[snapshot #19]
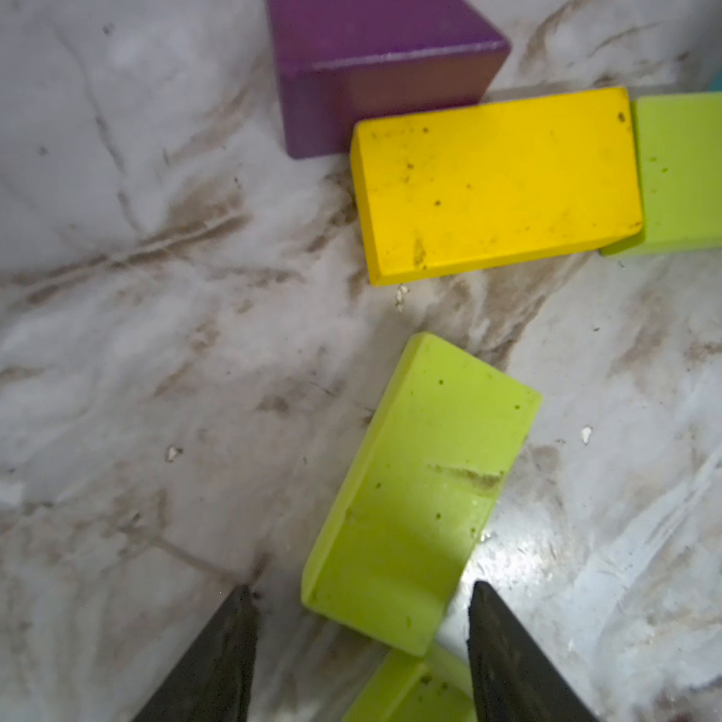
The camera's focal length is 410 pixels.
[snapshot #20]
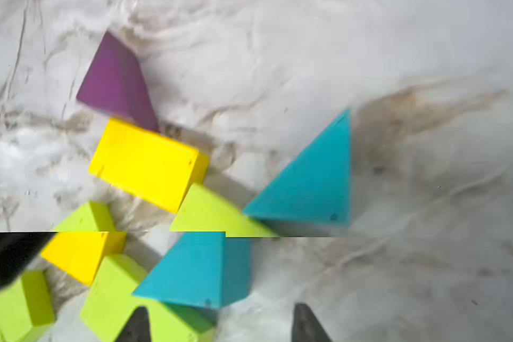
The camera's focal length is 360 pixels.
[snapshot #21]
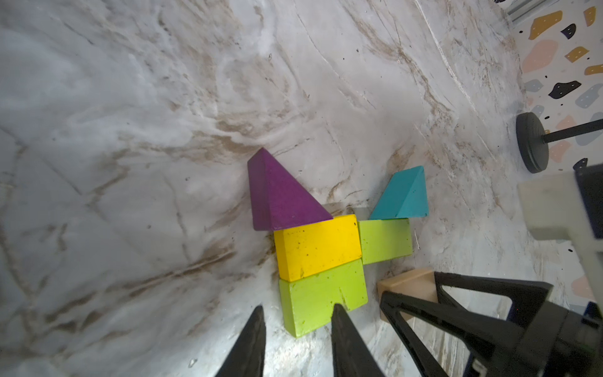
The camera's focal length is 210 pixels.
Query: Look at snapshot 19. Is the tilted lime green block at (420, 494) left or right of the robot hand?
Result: right
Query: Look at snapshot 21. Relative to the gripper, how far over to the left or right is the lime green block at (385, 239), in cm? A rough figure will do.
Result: 7 right
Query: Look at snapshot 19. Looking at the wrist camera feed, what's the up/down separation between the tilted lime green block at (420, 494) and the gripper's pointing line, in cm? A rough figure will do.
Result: 3 up
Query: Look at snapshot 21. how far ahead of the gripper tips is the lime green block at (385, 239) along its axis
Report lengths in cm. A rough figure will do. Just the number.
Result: 7
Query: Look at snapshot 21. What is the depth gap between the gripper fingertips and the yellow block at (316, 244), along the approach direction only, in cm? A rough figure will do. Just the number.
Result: 5
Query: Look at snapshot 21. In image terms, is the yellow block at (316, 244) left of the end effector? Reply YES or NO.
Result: NO
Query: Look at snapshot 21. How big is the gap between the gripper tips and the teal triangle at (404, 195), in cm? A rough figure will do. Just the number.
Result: 12
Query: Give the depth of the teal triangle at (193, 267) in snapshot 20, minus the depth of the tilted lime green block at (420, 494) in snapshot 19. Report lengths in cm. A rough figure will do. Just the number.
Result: 6
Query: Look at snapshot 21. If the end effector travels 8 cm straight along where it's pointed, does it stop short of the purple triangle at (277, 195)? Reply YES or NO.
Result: NO
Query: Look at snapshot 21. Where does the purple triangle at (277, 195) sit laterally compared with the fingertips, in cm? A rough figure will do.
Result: 1 left
